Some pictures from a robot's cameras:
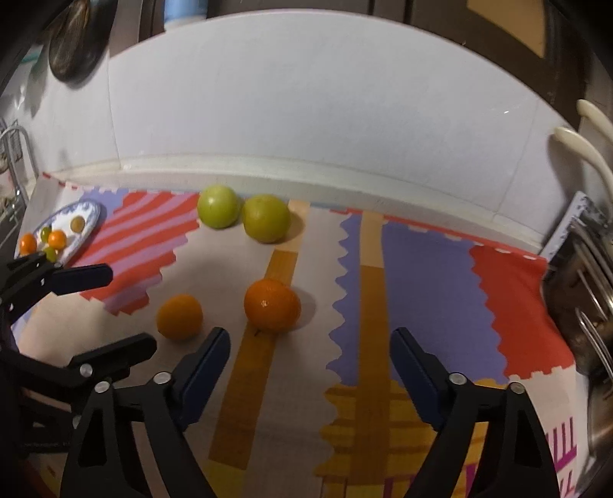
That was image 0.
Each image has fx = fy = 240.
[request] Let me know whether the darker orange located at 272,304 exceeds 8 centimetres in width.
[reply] no
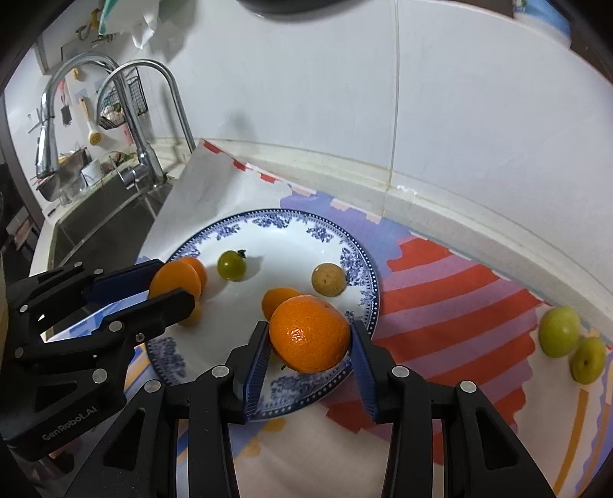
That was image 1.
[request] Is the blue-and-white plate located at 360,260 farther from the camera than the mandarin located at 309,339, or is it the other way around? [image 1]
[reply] the blue-and-white plate
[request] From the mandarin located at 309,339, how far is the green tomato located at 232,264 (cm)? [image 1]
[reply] 13.0 centimetres
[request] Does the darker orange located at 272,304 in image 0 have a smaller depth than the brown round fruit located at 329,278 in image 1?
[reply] yes
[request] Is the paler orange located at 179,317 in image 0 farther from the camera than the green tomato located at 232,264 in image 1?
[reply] no
